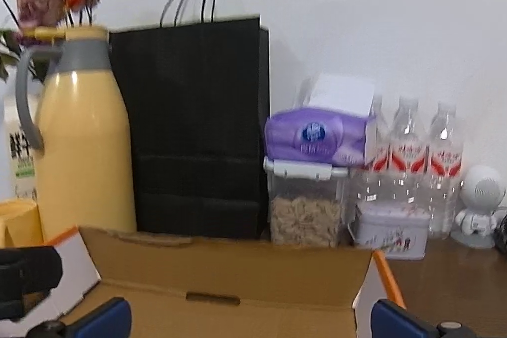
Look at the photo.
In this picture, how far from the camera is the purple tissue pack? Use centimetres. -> Roughly 47.4 cm.
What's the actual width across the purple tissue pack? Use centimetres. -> Roughly 7.2 cm.
